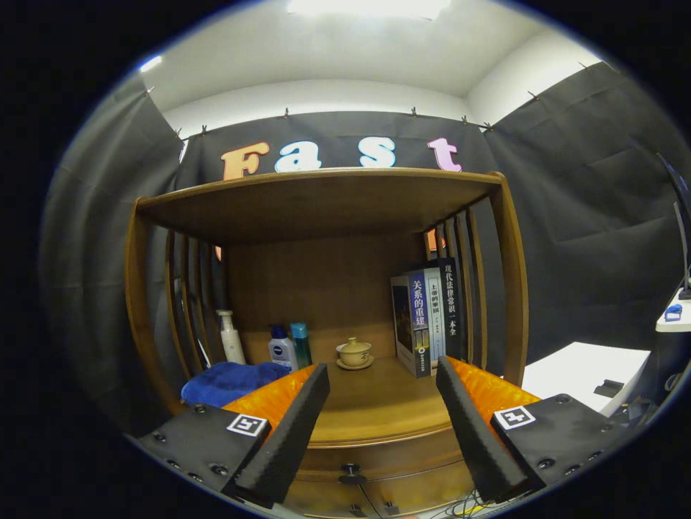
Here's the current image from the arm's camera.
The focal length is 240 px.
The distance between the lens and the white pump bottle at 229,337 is 44.7 centimeters.
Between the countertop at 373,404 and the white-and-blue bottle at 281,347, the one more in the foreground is the countertop.
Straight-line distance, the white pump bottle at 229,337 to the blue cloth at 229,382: 15.9 centimeters.
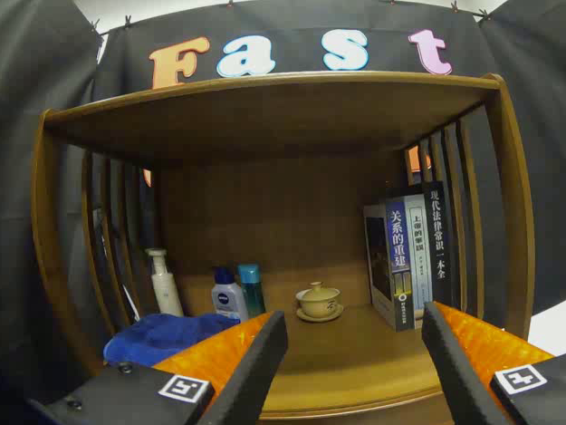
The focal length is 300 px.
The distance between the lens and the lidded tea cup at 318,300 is 47.7 centimeters.
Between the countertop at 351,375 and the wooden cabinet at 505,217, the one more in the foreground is the wooden cabinet.
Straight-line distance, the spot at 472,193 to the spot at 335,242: 30.0 centimeters.
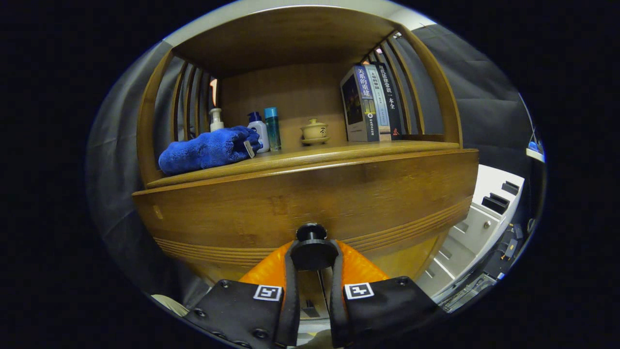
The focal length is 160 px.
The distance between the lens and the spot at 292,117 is 45.6 centimeters.
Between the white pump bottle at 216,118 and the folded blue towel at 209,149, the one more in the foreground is the folded blue towel.
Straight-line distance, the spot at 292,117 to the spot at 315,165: 37.3 centimeters.
